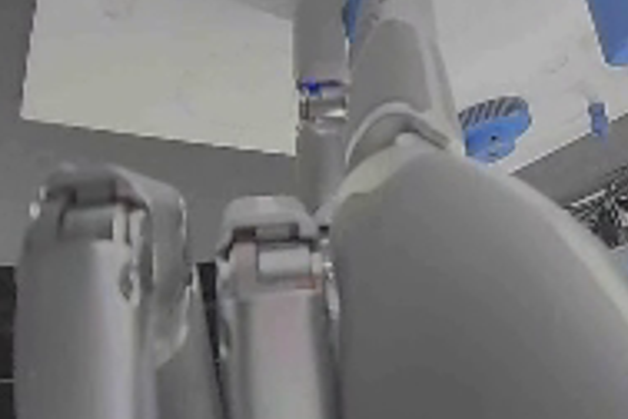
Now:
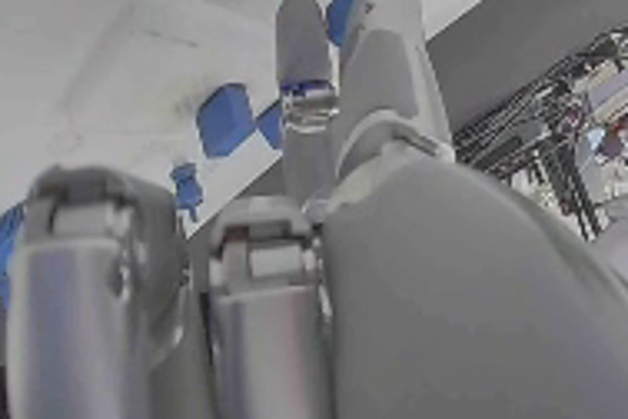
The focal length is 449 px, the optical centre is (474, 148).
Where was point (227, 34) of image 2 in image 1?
out of view
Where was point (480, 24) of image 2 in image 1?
out of view
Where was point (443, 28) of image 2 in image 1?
out of view
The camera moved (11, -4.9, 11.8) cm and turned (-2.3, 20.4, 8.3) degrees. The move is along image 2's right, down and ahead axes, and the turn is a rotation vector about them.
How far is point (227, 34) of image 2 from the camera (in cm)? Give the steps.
Same point in image 1: out of view, so can't triangulate
Depth ≈ 14.4 cm
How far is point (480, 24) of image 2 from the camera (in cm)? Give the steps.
Same point in image 1: out of view, so can't triangulate
Depth ≈ 30.9 cm
